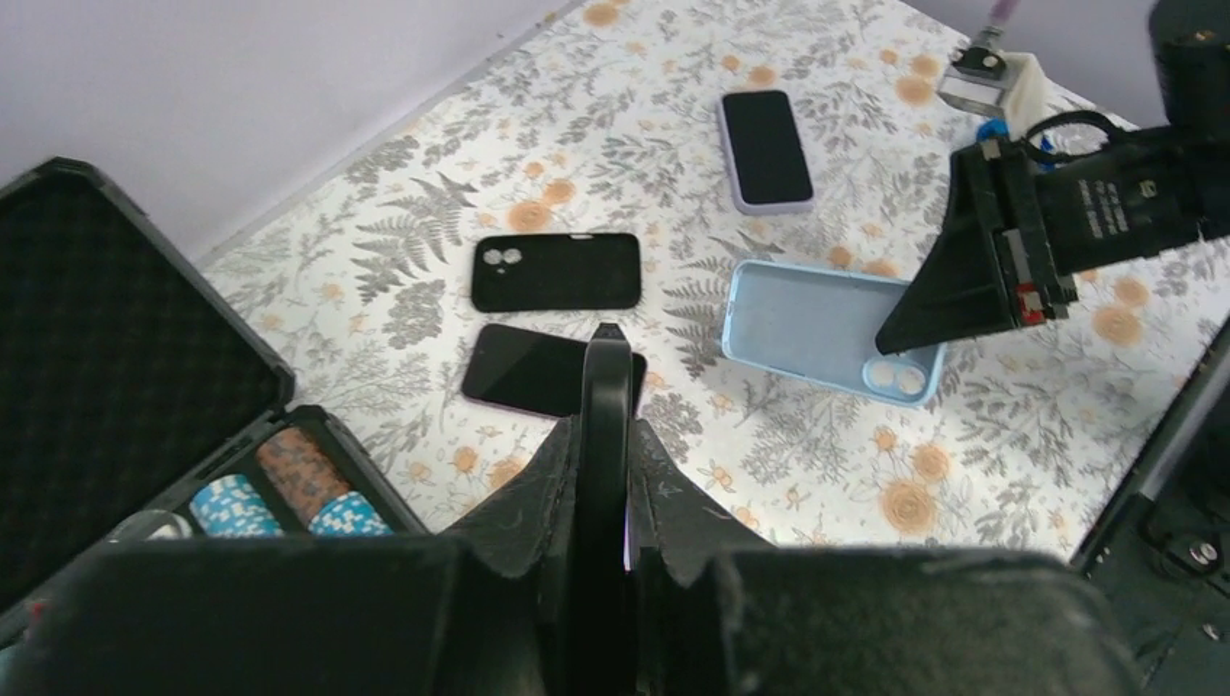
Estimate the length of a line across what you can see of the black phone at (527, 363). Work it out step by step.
Real size ≈ 6.8 cm
Edges: (518, 410), (534, 333)
Size in the image = √((534 - 518)² + (410 - 333)²) = 79 px
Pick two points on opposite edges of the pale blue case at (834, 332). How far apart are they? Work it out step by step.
Real size ≈ 7.3 cm
Edges: (821, 384), (849, 273)
Size in the image = √((849 - 821)² + (384 - 273)²) = 114 px
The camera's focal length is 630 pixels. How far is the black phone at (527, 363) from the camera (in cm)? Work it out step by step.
Distance from the camera = focal length × real size / size in the image = 630 × 6.8 / 79 = 54.2 cm
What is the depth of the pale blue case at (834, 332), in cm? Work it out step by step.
Distance from the camera = focal length × real size / size in the image = 630 × 7.3 / 114 = 40.3 cm
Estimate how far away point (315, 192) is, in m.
0.61
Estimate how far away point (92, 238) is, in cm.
41.0
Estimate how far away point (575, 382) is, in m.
0.52
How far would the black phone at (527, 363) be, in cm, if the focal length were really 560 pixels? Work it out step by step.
Distance from the camera = focal length × real size / size in the image = 560 × 6.8 / 79 = 48.2 cm
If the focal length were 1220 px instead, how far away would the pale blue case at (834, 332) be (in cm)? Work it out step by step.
Distance from the camera = focal length × real size / size in the image = 1220 × 7.3 / 114 = 78.1 cm
